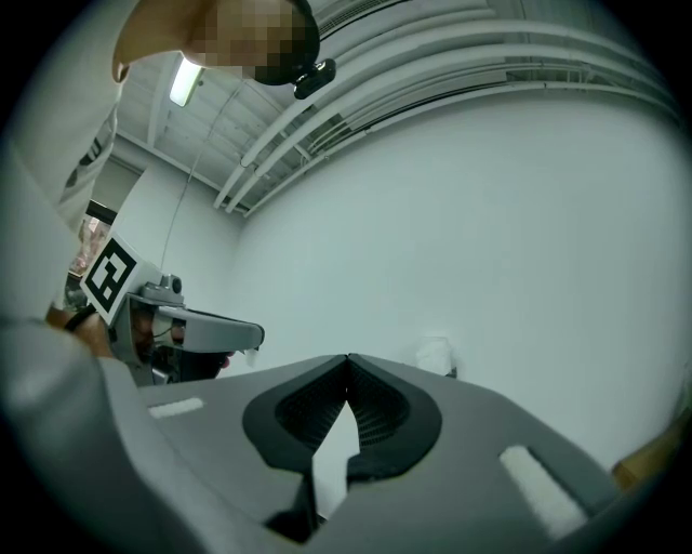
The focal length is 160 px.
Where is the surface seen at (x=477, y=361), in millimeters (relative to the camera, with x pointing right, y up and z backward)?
(383, -260, -376)

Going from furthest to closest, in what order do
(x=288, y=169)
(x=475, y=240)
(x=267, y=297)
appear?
(x=288, y=169) → (x=267, y=297) → (x=475, y=240)

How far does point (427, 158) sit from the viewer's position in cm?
70.2

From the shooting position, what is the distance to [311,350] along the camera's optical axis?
0.732 meters

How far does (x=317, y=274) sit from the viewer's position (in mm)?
871

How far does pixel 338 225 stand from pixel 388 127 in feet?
3.046

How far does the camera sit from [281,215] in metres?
1.392

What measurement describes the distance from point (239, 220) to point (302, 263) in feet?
6.149

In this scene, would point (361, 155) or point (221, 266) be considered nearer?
point (361, 155)

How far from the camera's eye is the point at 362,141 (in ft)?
3.585

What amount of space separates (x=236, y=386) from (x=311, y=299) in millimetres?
794

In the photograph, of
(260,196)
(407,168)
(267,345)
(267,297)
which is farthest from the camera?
(260,196)

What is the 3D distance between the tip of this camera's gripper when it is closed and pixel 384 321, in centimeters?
51.4

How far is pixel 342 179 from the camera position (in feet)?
3.426

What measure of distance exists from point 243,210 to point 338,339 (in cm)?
223.8

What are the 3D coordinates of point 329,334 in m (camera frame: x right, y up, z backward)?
(-0.086, -0.271, -0.704)

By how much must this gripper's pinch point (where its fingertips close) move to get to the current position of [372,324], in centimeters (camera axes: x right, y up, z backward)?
(10.0, -13.8, -50.2)

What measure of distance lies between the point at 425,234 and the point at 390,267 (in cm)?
19.2

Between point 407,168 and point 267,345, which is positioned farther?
point 267,345

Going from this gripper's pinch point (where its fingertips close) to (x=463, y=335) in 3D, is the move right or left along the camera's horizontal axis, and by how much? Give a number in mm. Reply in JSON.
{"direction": "right", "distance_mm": 360}

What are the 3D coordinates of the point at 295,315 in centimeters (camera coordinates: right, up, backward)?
(-29.3, -22.8, -87.1)

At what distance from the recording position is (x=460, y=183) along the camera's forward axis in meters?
0.568

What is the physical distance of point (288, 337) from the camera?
0.856 metres

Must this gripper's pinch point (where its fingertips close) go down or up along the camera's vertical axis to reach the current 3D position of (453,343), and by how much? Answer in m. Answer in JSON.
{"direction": "down", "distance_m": 0.162}

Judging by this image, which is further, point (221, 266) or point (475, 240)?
point (221, 266)

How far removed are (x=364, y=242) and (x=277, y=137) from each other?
1.565 meters

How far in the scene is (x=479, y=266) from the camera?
0.454m
